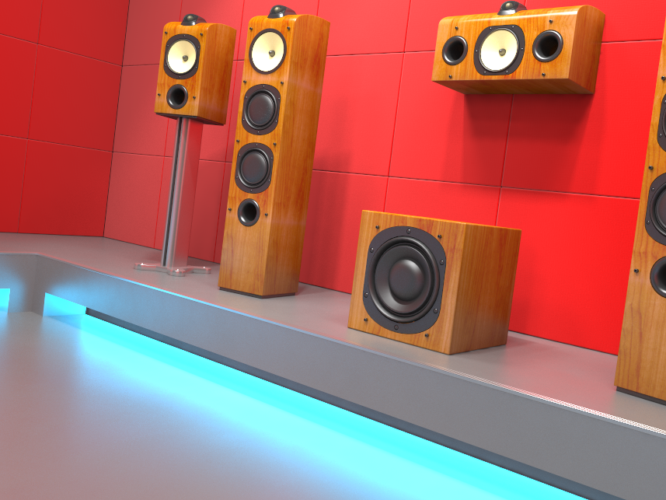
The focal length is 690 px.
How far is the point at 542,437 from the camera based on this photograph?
4.94ft

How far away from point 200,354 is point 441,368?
3.82 ft

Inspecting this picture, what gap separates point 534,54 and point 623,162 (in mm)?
451

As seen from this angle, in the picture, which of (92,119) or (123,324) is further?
(92,119)

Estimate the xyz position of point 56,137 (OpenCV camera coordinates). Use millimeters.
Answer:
(-1504, -614, 3783)

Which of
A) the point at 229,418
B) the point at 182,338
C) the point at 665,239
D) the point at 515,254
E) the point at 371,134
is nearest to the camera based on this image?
the point at 665,239

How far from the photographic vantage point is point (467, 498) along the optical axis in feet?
5.10

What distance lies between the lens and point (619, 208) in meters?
2.17

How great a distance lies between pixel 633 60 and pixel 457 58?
58 centimetres

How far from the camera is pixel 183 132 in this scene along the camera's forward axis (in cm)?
282

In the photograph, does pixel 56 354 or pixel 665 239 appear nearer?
pixel 665 239

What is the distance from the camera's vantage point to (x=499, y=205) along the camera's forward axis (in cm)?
244

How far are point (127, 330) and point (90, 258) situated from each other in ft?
1.29

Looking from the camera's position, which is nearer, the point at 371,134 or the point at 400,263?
the point at 400,263

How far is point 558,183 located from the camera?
7.56 feet

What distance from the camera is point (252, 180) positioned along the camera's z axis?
2.47 m

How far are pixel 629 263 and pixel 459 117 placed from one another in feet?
2.68

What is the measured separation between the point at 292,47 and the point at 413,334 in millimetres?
1111

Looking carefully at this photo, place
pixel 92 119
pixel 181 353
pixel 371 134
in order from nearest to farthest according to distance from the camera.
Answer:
pixel 181 353
pixel 371 134
pixel 92 119

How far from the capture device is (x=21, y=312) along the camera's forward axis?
293 cm

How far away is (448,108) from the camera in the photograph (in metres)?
2.59

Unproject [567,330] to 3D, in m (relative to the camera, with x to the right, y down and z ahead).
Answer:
(0.78, 0.27, 2.27)

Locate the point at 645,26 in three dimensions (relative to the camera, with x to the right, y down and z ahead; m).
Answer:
(0.99, -0.70, 2.13)
